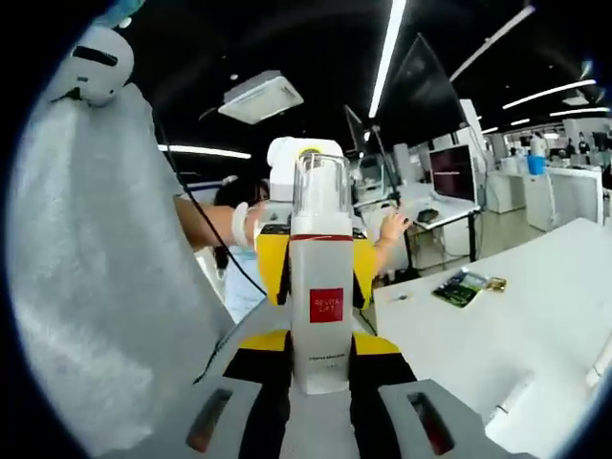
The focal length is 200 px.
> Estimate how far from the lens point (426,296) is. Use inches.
approx. 17.6in
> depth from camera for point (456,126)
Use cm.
approx. 44.1cm
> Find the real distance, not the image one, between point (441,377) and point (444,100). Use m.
approx. 0.718m
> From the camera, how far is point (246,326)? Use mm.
approx. 216mm
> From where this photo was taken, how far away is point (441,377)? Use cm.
approx. 22.5cm
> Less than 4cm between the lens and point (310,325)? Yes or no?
no
